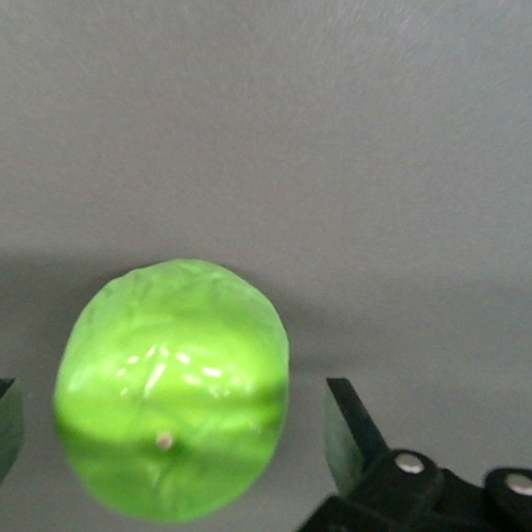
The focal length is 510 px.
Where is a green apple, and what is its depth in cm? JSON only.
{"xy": [172, 392], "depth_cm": 12.5}
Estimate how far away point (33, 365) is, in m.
0.199
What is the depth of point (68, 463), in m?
0.206
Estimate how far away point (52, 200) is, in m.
0.189
